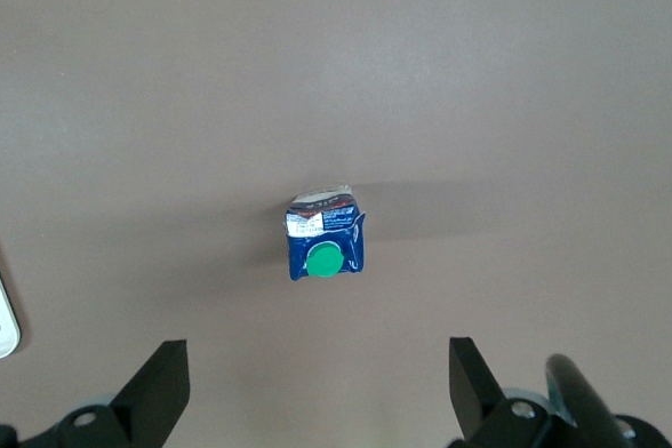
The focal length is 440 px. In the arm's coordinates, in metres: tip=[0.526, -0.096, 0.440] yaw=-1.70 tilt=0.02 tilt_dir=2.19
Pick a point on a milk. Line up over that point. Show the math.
Milk: at (324, 242)
Where the gripper would land: (337, 215)
Offset right in the image: about -0.013 m
Offset up in the image: about -0.025 m
Image right, in the arm's axes = (cos(yaw), sin(yaw)) = (cos(-1.70), sin(-1.70)) = (-0.129, -0.992)
Image up, in the arm's axes = (-sin(yaw), cos(yaw)) = (0.992, -0.129)
Move = offset right * image right + offset up * image up = -0.013 * (-0.129, -0.992) + (-0.025) * (0.992, -0.129) = (-0.023, 0.016) m
Target = tip + move = (0.526, -0.096) + (-0.023, 0.016) = (0.503, -0.080) m
Length of the move = sqrt((-0.023)^2 + 0.016^2) = 0.028 m
Already lined up (within 0.02 m)? 0.028 >= 0.02, so no
